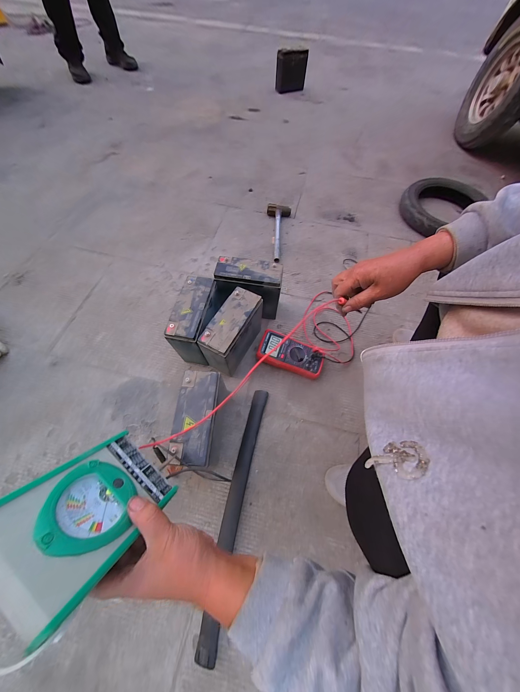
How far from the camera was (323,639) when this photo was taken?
19.0cm

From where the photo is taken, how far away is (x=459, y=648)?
10.8 centimetres

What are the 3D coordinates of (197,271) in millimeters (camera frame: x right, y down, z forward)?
(-217, -257, 762)

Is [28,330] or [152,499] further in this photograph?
[28,330]

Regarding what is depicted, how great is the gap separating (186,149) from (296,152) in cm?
60.0

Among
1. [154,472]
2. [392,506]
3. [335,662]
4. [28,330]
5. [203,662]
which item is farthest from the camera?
[28,330]

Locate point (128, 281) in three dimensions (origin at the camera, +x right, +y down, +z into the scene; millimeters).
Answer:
(-447, -219, 744)

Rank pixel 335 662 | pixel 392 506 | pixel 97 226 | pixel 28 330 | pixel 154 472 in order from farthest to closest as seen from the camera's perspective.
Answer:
pixel 97 226, pixel 28 330, pixel 154 472, pixel 335 662, pixel 392 506

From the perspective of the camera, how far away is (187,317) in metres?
0.505

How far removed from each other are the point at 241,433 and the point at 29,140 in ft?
5.586

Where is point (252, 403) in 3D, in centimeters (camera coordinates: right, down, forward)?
(-2.1, 15.6, 59.5)

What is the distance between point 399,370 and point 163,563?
0.312 m

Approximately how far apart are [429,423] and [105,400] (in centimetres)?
68.4

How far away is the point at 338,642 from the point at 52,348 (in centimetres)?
84.5

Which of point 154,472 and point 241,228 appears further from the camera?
point 241,228

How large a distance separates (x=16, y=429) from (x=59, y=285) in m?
0.455

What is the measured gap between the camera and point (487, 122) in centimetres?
107.7

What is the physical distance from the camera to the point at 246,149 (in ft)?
3.777

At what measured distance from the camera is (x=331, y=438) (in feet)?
1.836

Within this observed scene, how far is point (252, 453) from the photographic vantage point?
0.538 meters

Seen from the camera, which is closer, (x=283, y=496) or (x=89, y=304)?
(x=283, y=496)

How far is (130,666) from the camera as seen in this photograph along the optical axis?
391 mm

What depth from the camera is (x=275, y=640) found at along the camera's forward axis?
0.645 ft
